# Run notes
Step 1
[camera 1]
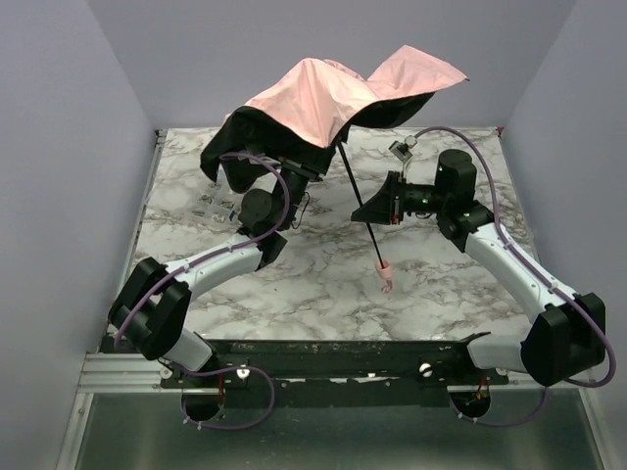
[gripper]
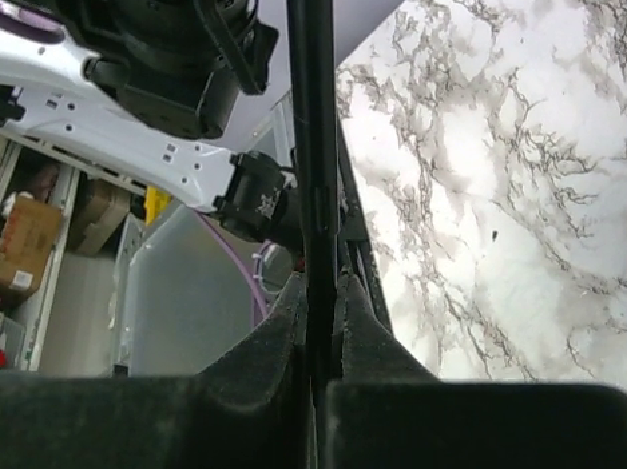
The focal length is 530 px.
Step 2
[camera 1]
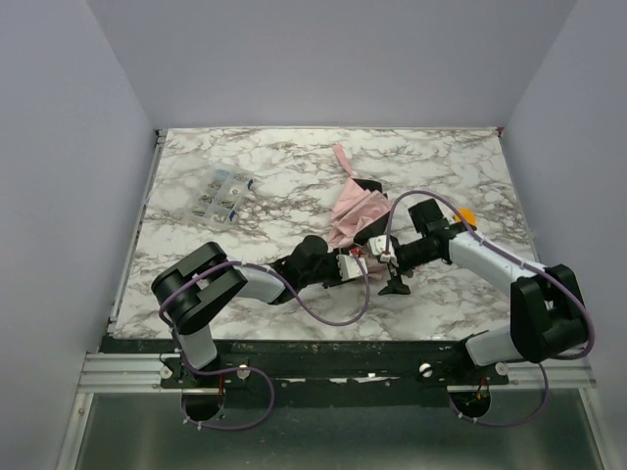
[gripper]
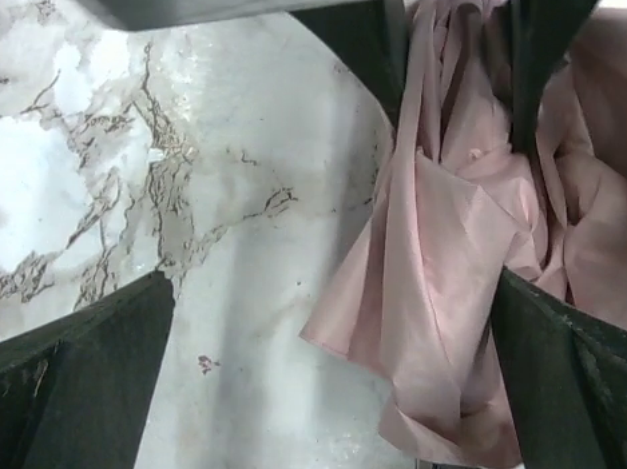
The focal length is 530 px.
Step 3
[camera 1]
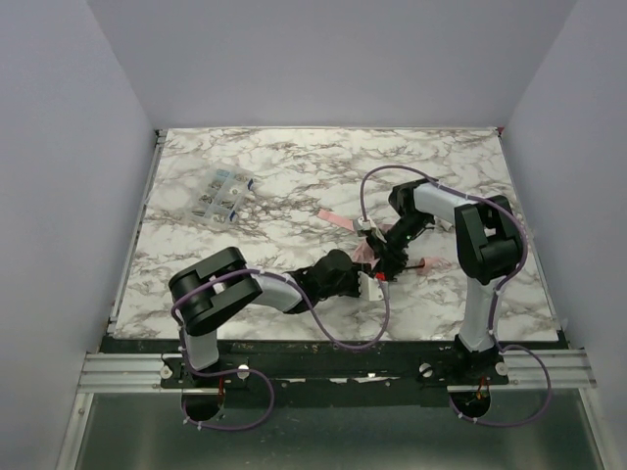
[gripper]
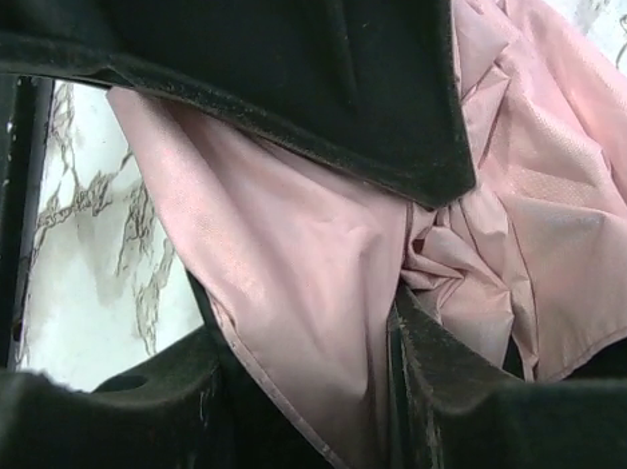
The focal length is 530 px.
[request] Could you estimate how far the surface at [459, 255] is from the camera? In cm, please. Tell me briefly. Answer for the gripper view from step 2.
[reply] Looks like 12.8 centimeters.
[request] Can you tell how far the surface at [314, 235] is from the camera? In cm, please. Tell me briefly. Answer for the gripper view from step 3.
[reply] Roughly 10.9 centimeters from the viewpoint.
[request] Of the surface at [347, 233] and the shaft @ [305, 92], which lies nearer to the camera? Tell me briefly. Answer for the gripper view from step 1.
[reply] The closer one is the shaft @ [305, 92].
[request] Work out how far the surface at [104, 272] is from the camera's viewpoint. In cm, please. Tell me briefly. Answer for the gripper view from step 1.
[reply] The depth is 282.2 centimeters.
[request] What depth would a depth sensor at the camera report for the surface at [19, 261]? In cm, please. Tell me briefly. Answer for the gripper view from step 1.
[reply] Depth: 218.5 centimeters.
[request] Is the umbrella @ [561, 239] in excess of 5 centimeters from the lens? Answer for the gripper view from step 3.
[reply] yep
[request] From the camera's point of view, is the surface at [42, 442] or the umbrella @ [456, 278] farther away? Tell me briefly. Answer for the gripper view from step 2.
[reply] Farther: the umbrella @ [456, 278]
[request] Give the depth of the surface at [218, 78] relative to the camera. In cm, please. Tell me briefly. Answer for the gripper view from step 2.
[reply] Estimated at 20.9 centimeters.
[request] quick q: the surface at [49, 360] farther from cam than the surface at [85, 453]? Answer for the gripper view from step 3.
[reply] yep
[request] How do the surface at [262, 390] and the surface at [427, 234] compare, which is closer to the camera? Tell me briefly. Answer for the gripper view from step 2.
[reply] The surface at [427, 234] is the nearer one.
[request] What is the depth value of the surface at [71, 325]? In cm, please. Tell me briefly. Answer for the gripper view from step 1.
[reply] Approximately 256.1 centimeters.
